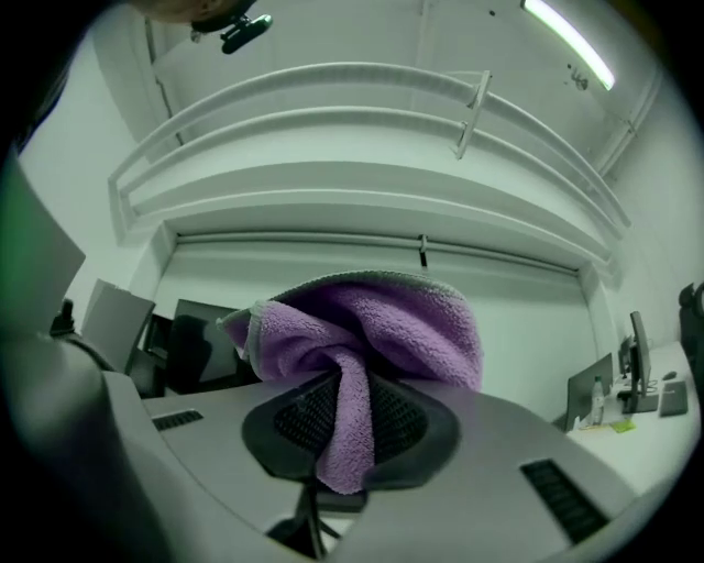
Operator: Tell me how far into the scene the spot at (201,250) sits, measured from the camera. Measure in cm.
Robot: 90.0 cm
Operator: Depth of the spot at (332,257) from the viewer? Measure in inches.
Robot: 34.1 in
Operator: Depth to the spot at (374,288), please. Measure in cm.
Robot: 9.2 cm
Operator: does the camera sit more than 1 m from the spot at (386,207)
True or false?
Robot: false
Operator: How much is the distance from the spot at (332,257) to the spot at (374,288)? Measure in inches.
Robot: 31.3 in
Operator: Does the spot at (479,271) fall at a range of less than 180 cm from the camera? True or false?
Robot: true
